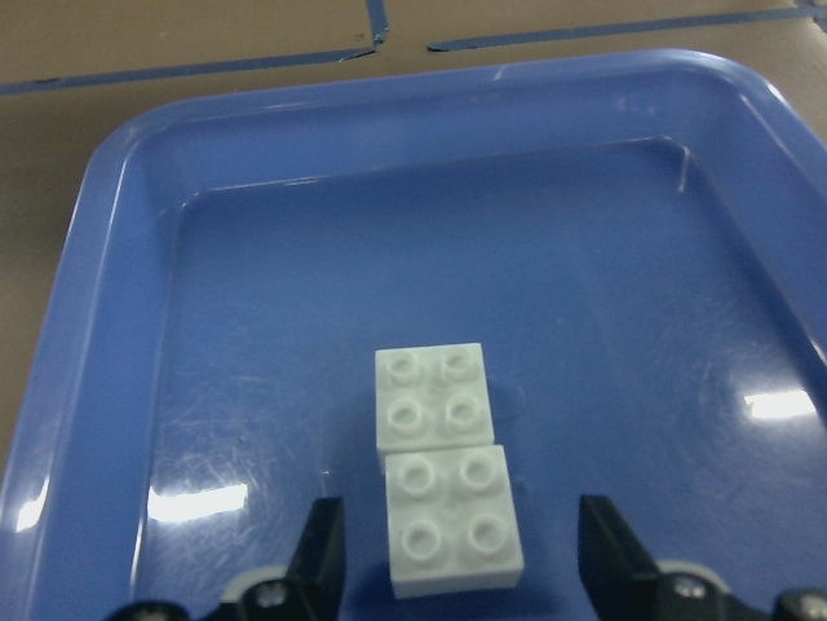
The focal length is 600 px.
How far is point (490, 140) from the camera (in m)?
0.256
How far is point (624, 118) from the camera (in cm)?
25.8
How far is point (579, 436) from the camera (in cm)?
18.2
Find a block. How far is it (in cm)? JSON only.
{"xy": [452, 520], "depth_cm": 14.9}
